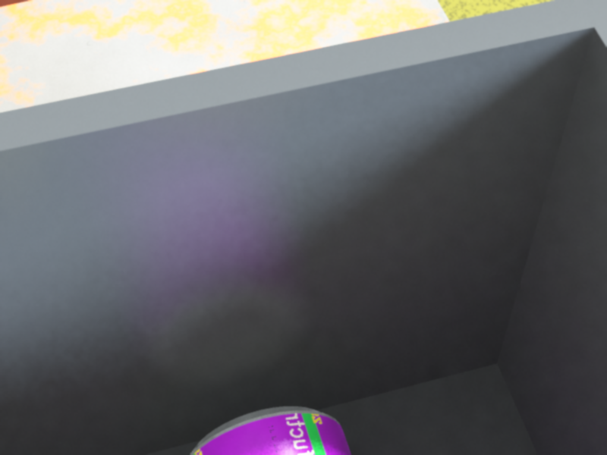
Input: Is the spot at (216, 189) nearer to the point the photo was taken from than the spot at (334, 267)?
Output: yes
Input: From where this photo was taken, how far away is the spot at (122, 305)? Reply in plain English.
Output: It's 0.33 meters away.
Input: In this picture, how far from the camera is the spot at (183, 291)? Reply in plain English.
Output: I'd estimate 0.33 meters.
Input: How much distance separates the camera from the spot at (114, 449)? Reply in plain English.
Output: Roughly 0.39 meters.
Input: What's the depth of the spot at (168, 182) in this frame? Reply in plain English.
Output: Maybe 0.29 meters.
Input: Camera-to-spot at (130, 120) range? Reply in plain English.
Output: The depth is 0.27 meters.
